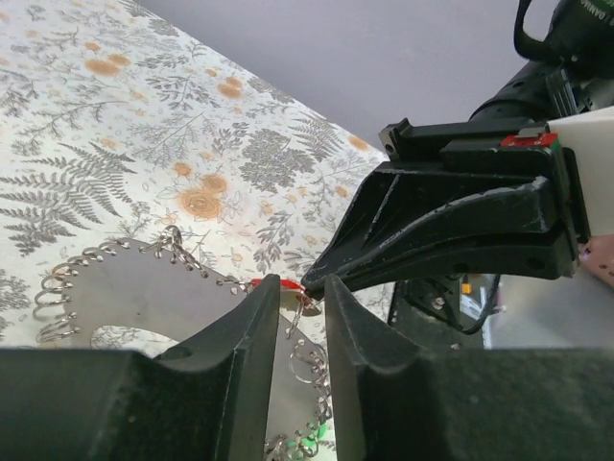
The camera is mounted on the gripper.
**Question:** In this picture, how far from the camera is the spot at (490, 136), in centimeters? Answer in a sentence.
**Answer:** The spot at (490, 136) appears at a camera distance of 16.3 cm.

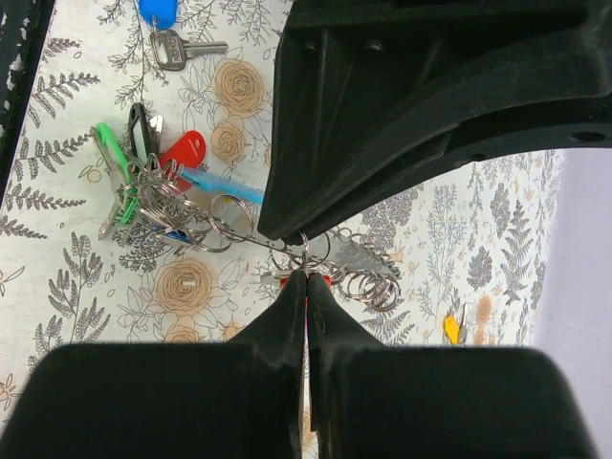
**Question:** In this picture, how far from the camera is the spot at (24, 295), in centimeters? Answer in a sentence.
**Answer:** The spot at (24, 295) appears at a camera distance of 20.3 cm.

